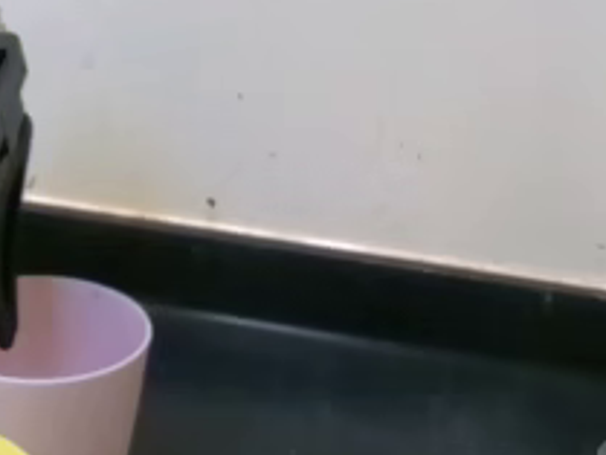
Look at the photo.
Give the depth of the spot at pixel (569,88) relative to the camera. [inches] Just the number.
18.9
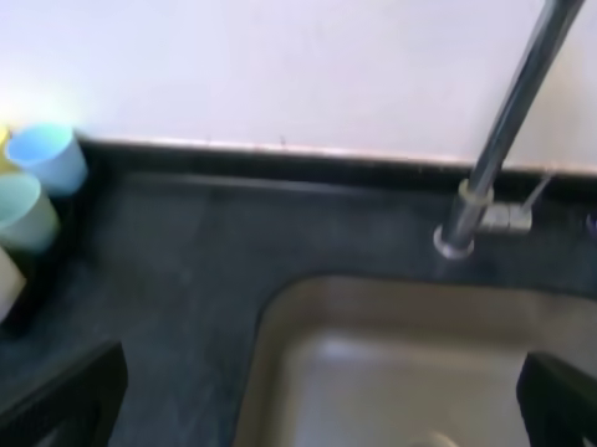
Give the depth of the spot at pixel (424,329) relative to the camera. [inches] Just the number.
17.3
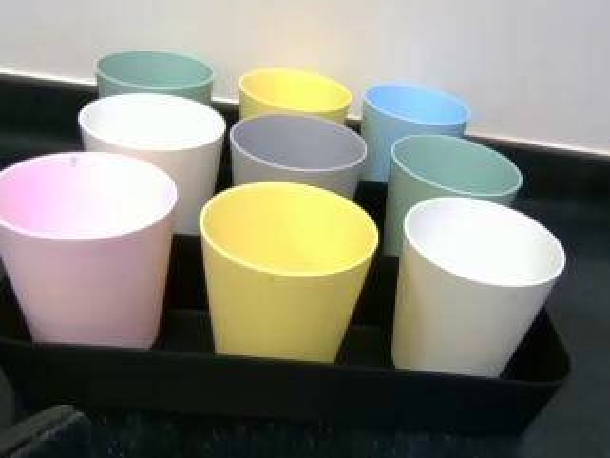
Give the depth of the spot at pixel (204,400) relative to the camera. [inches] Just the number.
11.1
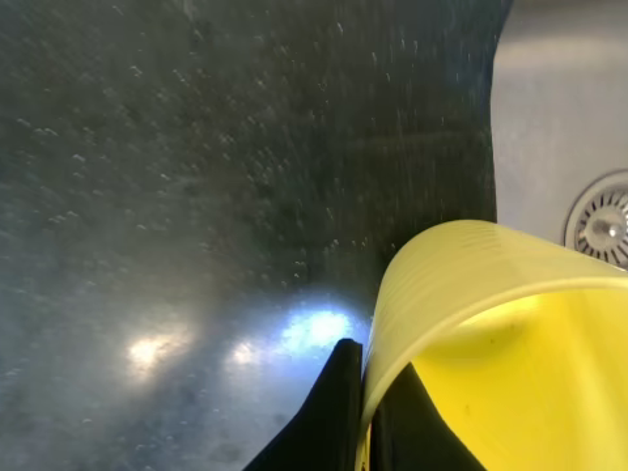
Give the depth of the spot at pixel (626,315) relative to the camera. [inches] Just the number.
4.1
